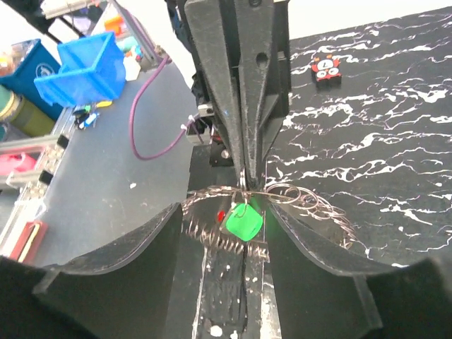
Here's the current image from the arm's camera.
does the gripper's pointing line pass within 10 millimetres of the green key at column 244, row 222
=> no
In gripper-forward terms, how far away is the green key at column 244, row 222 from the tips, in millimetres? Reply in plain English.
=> 6 millimetres.
